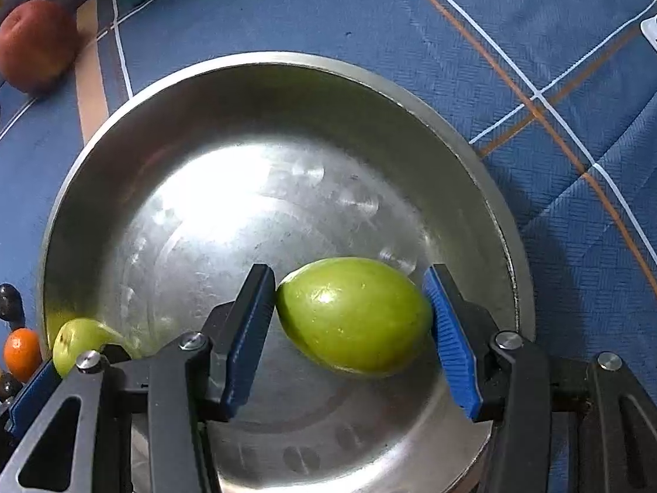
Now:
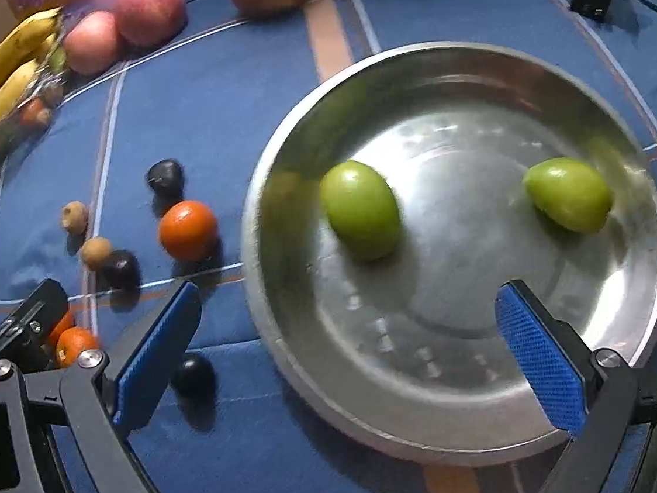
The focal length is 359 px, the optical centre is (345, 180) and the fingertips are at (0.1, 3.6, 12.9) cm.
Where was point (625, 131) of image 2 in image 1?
[443, 132]
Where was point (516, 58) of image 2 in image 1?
[269, 64]
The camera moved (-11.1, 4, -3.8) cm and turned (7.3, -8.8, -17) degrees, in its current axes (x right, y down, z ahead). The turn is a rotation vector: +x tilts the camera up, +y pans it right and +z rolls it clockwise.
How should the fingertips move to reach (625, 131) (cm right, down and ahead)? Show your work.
In image 1: (443, 132)
Lens distortion: too large to triangulate
Depth: about 16.8 cm
Right of the camera: about 17.0 cm
Down from the camera: about -3.0 cm
From the fingertips = (right, down, depth) - fingertips = (17.0, -3.0, 16.8) - (0.1, 3.6, 12.9) = (16.9, -6.6, 3.9) cm
If I closed now, would that point be between the fingertips? no
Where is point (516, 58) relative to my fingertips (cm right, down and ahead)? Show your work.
In image 1: (269, 64)
Lens distortion: too large to triangulate
Depth: about 20.3 cm
Right of the camera: about 11.0 cm
Down from the camera: about -7.9 cm
From the fingertips = (right, down, depth) - fingertips = (11.0, -7.9, 20.3) - (0.1, 3.6, 12.9) = (10.9, -11.5, 7.4) cm
If I closed now, would that point be between the fingertips? no
